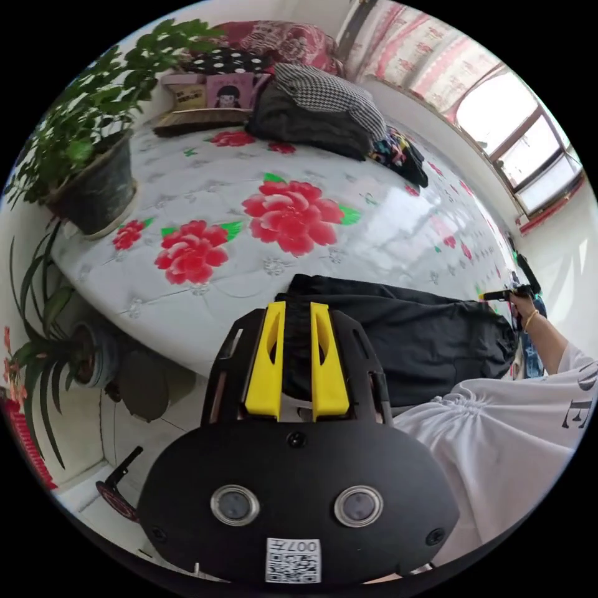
### Estimate the distance between the camera and point (232, 154).
0.362 metres

### What's the range from the camera to point (370, 196)?
0.426 metres

### What distance separates point (247, 186) from the camera?
0.337 metres

### Checking: how far is point (448, 279) from point (232, 154)?
0.737 metres

